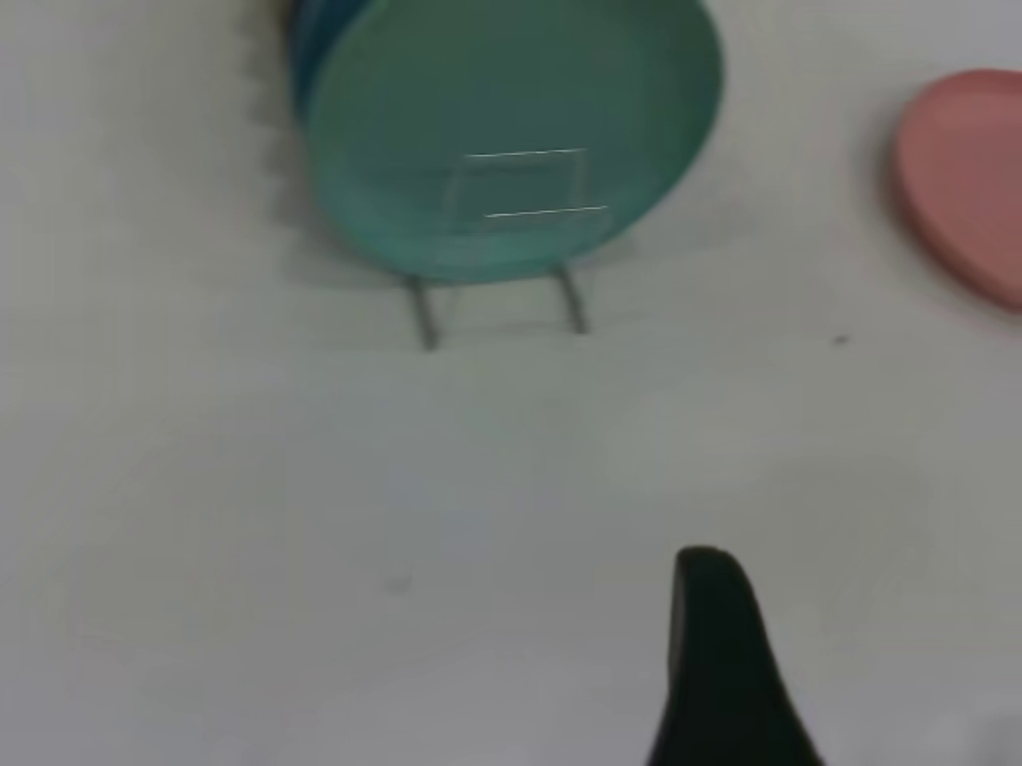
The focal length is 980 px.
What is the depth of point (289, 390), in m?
0.483
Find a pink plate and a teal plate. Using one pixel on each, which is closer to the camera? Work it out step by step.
Pink plate: pixel (960, 134), depth ≈ 65.1 cm
Teal plate: pixel (491, 136), depth ≈ 47.6 cm
Depths: 47.6 < 65.1
Answer: teal plate
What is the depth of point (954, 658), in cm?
46.8
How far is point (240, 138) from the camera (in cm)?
55.7
